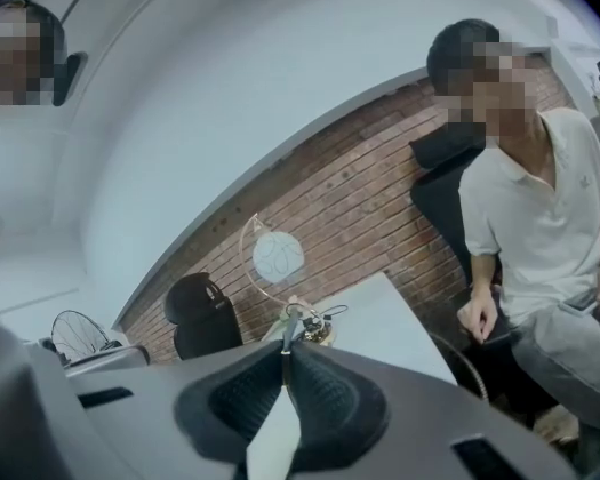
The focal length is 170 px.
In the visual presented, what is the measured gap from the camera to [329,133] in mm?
747

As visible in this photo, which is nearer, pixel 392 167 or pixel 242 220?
pixel 392 167

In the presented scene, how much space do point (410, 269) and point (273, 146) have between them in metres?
0.791

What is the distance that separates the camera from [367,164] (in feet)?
2.366

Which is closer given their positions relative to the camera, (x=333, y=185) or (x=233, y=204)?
(x=333, y=185)

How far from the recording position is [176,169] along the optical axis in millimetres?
805

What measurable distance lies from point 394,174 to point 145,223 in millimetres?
1446

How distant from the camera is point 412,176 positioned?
679 mm

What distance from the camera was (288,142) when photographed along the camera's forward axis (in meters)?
0.685

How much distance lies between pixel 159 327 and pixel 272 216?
146.2 centimetres

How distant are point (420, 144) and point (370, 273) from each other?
1.871 ft

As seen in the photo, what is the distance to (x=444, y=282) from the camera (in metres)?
0.661

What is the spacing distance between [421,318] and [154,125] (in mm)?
1957

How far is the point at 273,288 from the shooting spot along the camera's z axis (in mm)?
853

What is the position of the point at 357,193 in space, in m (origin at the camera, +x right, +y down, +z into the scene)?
(0.251, -0.205, 0.740)

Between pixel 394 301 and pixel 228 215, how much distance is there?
85.7cm

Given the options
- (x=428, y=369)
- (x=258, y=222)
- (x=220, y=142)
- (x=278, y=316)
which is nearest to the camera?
(x=428, y=369)

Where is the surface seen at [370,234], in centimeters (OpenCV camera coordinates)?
(31.1, -2.5, 73.4)

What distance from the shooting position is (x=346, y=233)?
0.758 m

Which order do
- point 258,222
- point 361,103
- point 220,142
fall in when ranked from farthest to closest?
point 220,142
point 361,103
point 258,222

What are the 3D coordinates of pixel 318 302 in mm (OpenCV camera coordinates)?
(91, 300, 799)

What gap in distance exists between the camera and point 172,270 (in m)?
1.033
